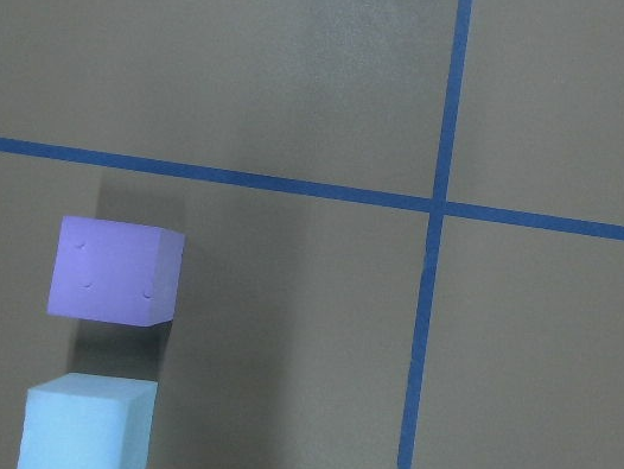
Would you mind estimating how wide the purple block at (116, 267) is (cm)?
Around 7.7 cm

